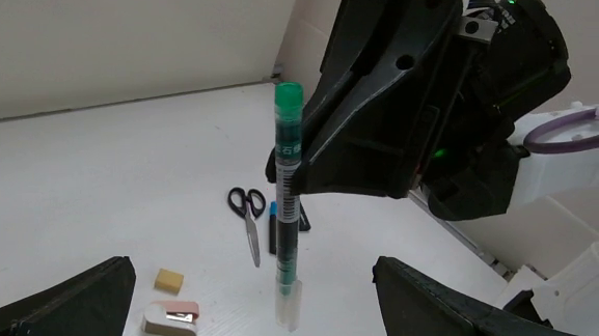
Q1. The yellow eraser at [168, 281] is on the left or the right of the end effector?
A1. left

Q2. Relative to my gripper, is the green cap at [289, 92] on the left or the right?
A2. right

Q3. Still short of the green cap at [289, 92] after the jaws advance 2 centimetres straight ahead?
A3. yep

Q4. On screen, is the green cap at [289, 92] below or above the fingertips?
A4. above

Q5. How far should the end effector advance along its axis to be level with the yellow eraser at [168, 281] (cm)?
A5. 18.3 centimetres

